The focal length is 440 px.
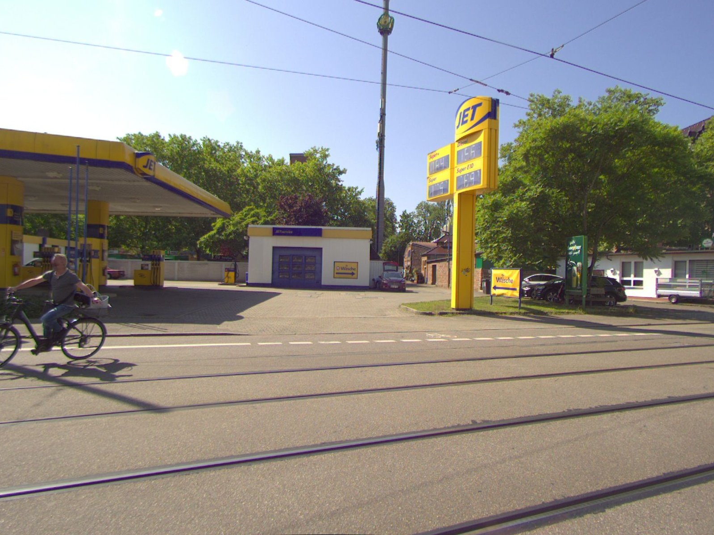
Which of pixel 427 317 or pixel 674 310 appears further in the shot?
pixel 674 310

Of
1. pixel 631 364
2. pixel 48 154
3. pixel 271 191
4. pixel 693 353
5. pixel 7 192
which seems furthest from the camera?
pixel 271 191

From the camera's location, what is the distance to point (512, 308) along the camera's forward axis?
18.3 metres

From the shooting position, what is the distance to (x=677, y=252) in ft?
99.8

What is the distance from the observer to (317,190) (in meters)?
48.5

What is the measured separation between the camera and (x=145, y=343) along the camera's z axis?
27.9 ft

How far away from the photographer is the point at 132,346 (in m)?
8.12

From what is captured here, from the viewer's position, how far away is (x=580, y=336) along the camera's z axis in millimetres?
11588

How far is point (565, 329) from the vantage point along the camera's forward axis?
42.7ft

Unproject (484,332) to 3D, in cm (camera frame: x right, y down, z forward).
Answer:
(338, 167, 1194)

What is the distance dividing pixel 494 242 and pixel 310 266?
14385mm

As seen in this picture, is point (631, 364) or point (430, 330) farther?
point (430, 330)

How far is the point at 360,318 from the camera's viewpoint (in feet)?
46.4

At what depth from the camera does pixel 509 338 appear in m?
10.9

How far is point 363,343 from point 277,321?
419 centimetres

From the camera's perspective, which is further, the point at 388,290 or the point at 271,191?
the point at 271,191

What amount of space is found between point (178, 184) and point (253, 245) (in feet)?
42.5

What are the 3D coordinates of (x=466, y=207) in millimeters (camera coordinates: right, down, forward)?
(4365, -2340, 17977)

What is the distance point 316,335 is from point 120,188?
51.2ft

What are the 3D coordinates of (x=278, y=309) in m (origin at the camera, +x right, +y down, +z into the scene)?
(-2.87, 1.46, 15.89)

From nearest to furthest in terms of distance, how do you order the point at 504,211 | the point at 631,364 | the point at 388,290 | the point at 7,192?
the point at 631,364, the point at 7,192, the point at 504,211, the point at 388,290

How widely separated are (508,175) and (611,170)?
5550 mm

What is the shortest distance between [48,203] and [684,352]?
3184cm
